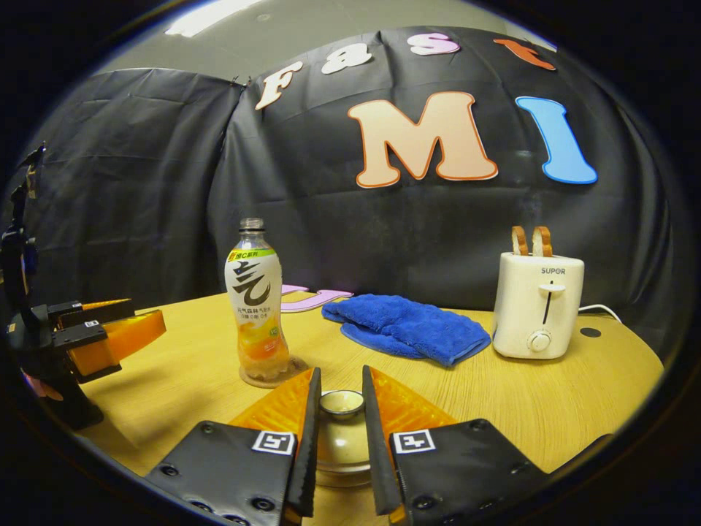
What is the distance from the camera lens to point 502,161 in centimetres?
43.7

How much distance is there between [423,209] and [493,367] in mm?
454

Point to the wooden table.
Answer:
[534, 409]

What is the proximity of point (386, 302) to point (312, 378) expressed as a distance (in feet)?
1.273

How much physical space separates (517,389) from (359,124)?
790mm

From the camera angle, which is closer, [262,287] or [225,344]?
[262,287]

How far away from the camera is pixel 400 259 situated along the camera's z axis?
2.130ft

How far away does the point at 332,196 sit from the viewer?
717mm

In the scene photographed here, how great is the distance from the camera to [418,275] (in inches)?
24.81

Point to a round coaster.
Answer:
[294, 370]

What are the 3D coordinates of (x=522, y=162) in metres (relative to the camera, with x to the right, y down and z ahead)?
(0.419, -0.279, 0.408)

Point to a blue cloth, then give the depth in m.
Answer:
(410, 329), 0.369 m

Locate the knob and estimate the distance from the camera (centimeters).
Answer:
(342,402), 11.3 centimeters

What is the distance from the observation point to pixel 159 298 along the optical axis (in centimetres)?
72.8

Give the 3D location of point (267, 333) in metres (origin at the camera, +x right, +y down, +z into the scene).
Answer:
(-0.097, 0.094, 0.252)

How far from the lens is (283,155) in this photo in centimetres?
80.1

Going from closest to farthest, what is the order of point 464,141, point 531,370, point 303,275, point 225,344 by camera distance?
point 531,370, point 225,344, point 464,141, point 303,275

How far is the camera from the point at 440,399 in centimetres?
21.7

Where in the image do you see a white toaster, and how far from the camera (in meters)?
(537, 303), 0.245 meters

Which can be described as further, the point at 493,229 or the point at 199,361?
the point at 493,229

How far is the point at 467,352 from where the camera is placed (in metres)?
0.317

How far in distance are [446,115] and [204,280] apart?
114.3cm
